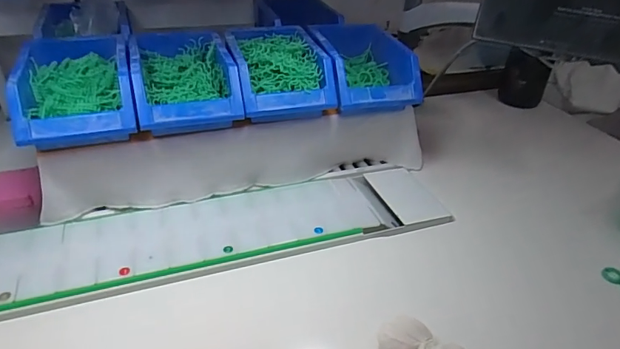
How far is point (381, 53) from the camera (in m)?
0.644
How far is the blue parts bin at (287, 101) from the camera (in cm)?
62.4
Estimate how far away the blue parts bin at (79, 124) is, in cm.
54.7
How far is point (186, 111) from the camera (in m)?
0.553
